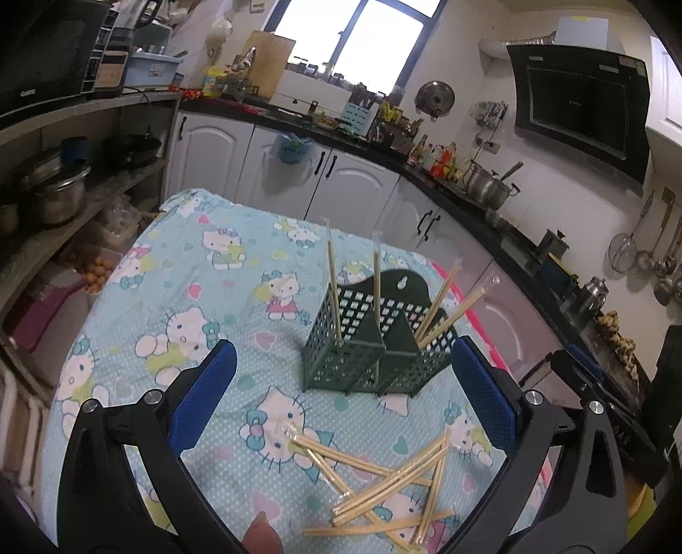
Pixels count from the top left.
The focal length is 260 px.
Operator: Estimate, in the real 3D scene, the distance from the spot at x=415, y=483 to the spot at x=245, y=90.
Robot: Approx. 187 cm
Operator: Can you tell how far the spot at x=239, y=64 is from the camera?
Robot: Approx. 101 cm
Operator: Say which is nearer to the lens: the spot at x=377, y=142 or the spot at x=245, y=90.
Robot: The spot at x=245, y=90
